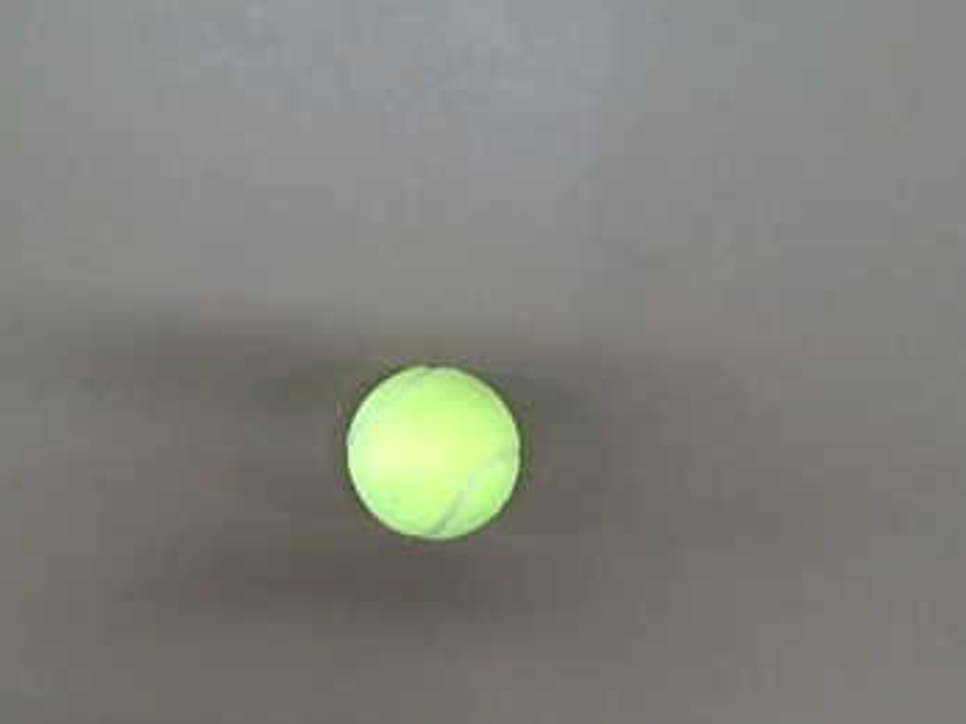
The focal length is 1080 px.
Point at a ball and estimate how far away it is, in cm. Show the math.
Pixel: (438, 455)
Endpoints: (346, 452), (521, 452)
Apparent size = 521 - 346 = 175 px
Physical size ≈ 6.6 cm
Distance = focal length * physical size / apparent size = 1080 * 6.6 / 175 = 40.7 cm
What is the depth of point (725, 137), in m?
0.420
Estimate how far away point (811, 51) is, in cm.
41.3
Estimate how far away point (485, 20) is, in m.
0.411
